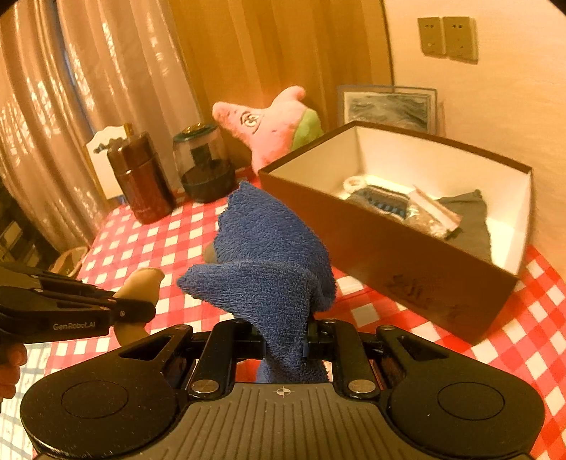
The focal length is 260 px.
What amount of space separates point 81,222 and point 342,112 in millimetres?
1884

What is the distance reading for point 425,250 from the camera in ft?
0.705

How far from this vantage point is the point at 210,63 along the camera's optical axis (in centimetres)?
51.2

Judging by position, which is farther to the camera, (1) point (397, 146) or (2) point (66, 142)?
(2) point (66, 142)

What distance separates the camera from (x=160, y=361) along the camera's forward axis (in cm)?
6.2

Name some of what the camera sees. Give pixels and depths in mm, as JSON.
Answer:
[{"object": "grey cloth", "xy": [469, 216], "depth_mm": 342}, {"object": "open brown box", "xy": [391, 248], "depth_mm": 251}]

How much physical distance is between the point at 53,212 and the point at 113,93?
1.013 meters

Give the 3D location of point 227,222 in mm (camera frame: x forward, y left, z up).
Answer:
(139, 29, 4)

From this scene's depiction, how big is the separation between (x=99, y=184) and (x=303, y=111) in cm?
139.4

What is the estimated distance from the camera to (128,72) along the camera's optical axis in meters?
1.075

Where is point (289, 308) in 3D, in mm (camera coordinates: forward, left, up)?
(97, -2, -29)

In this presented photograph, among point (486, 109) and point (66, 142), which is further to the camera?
point (66, 142)

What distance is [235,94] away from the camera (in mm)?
567

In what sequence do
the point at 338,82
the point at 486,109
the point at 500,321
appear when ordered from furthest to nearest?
the point at 338,82 > the point at 486,109 > the point at 500,321

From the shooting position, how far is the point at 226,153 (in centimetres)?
55.2

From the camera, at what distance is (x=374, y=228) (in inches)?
10.01

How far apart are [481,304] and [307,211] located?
22.5cm

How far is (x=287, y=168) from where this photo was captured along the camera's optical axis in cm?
40.4
